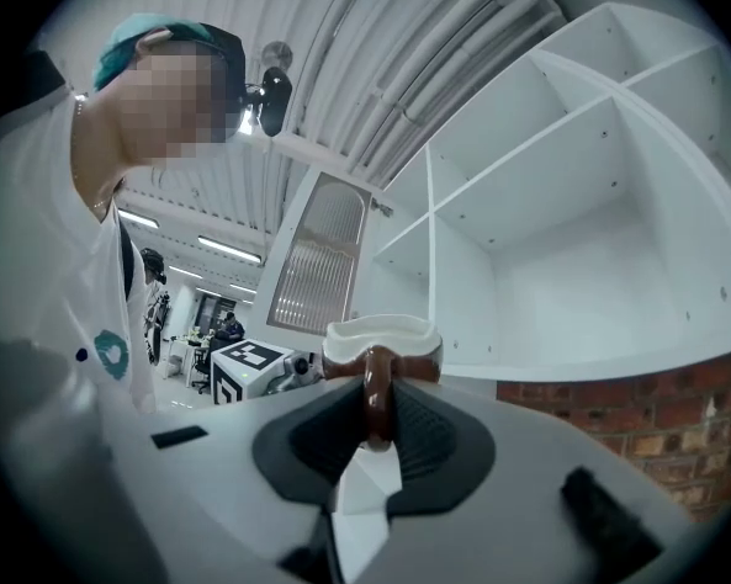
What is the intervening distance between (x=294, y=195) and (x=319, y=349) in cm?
245.4

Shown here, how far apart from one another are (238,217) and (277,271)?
3.410 meters

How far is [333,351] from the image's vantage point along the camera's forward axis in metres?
0.123

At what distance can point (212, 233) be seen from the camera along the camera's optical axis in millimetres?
3150

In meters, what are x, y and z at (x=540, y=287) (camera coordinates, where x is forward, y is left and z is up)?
(0.326, -0.399, 0.005)

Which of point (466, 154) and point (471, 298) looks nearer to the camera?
point (471, 298)

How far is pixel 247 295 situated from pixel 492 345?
16.856 ft

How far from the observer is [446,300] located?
323 millimetres

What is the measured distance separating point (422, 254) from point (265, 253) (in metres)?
3.993

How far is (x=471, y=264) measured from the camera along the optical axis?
39.5cm

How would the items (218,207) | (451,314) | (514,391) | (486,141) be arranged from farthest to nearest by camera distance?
(218,207)
(486,141)
(514,391)
(451,314)

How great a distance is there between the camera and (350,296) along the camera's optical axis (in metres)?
0.560

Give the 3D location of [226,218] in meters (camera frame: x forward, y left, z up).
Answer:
(2.954, 2.676, 1.361)

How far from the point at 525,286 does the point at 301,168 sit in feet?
7.611

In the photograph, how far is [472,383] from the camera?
311 mm

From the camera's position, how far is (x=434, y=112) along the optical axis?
79.8 cm

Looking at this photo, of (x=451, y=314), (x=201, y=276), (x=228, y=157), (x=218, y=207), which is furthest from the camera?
(x=201, y=276)

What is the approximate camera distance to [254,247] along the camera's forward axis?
3584 mm

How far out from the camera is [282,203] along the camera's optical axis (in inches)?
96.66

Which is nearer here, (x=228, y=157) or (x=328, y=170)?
(x=328, y=170)

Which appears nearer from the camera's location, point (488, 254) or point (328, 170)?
point (488, 254)

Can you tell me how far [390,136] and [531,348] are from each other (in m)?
1.375

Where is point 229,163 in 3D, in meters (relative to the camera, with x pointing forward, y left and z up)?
(1.755, 1.733, 1.588)
